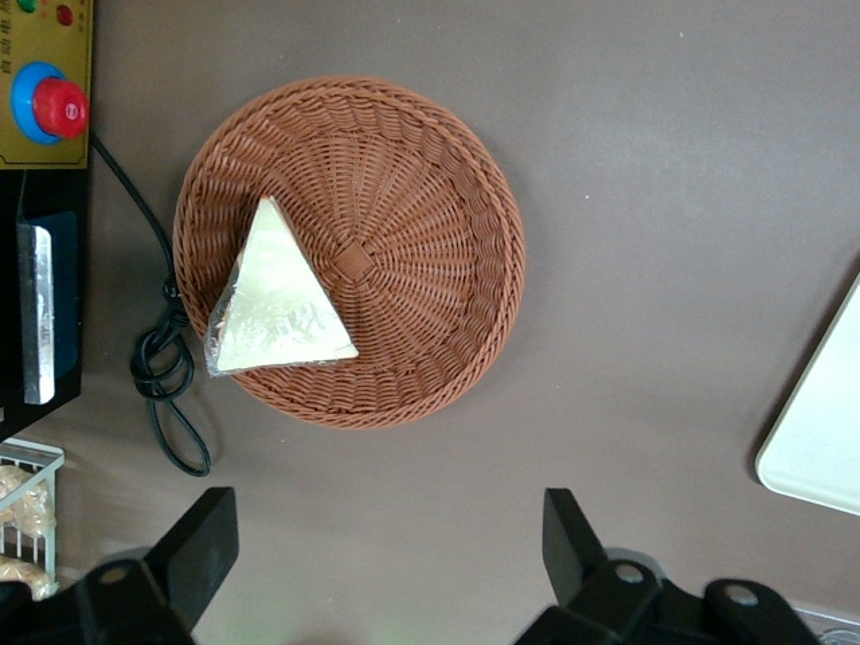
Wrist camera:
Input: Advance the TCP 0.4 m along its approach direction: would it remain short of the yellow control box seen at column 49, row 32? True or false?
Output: false
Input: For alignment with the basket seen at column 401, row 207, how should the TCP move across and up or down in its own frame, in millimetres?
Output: left 14 mm; up 108 mm
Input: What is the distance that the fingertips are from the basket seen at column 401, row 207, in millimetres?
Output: 324 mm
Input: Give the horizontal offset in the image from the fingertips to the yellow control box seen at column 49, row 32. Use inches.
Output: left 10.7 in
